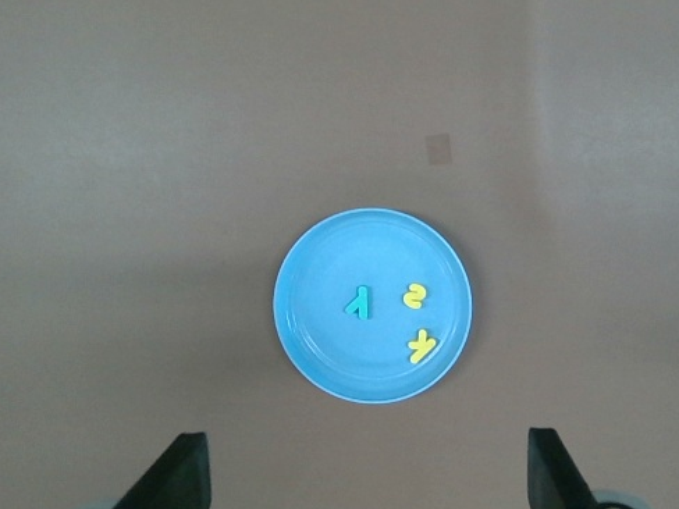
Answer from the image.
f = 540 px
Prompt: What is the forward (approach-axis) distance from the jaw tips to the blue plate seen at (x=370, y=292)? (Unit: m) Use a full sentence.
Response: The remaining forward travel before the fingers are even with the blue plate seen at (x=370, y=292) is 0.39 meters.

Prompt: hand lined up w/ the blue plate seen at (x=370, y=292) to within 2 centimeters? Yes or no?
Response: no

